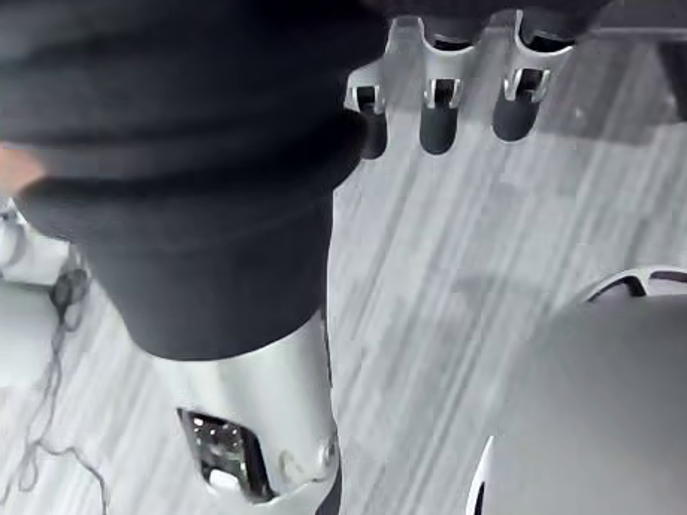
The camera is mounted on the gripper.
I'm checking: point (456, 90) further than 8 centimetres from the camera? Answer yes or no.
Answer:
Yes.
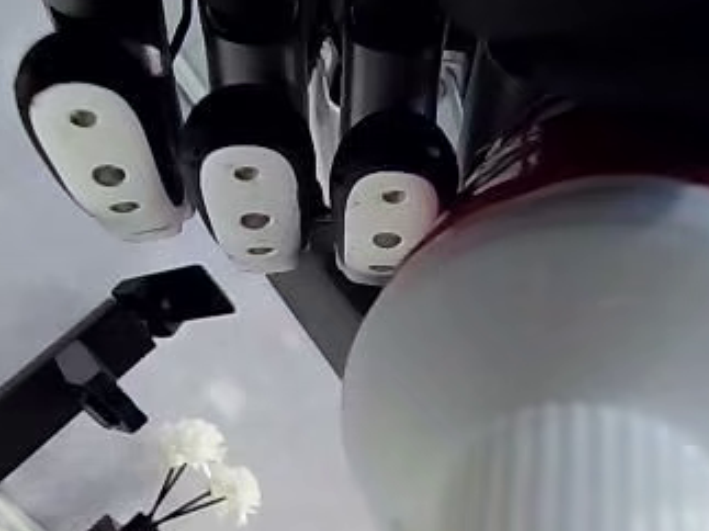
I'm checking: point (683, 202) further than 2.6 centimetres from the camera? Answer yes or no.
Answer:
Yes.
